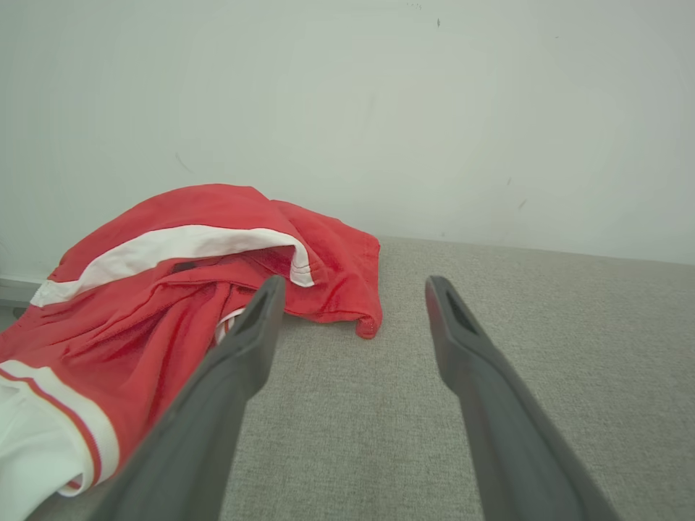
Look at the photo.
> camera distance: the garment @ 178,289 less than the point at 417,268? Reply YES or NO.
YES
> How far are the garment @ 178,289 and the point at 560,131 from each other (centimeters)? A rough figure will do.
Around 53 cm, point to point.
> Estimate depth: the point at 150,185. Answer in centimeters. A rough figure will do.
Its depth is about 60 cm.
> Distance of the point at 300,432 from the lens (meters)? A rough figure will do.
I'd say 0.20 m.
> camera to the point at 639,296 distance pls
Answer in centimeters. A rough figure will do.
It's about 33 cm away.
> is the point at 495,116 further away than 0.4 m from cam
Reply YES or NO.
YES
